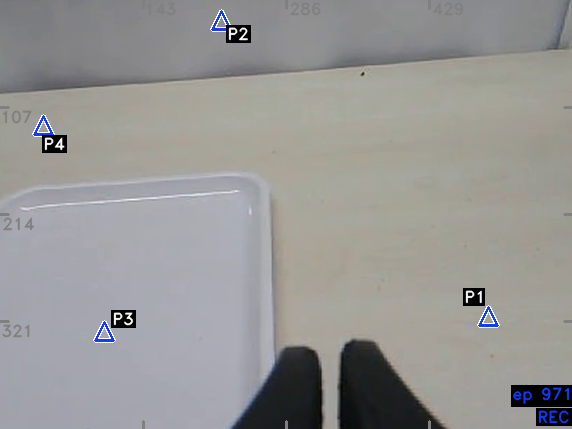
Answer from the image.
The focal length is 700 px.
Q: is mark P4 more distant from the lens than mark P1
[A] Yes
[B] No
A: A
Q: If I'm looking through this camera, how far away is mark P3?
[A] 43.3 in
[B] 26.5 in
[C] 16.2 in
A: C
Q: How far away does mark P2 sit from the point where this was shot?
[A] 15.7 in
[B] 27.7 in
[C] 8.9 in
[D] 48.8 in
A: B
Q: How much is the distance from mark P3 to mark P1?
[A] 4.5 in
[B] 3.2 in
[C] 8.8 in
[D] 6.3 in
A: C
